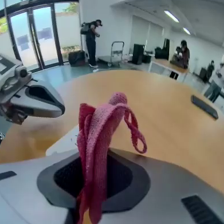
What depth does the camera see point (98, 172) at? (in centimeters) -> 8.3 centimeters
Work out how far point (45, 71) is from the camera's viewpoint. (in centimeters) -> 241.6 centimeters
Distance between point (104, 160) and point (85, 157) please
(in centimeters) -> 2.0 centimeters
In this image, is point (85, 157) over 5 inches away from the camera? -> No
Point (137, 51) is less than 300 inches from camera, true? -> Yes
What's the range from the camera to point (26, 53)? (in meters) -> 1.715 meters
